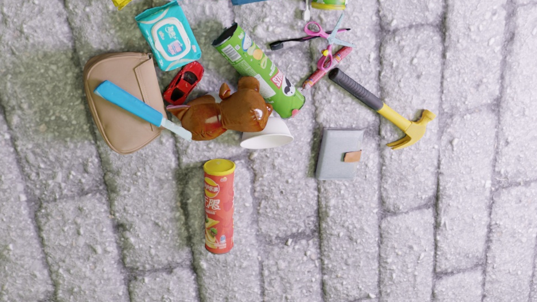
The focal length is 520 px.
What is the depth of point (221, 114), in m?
1.014
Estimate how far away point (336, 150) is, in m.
1.219
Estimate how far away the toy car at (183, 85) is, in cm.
109.7
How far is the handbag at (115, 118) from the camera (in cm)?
105.0
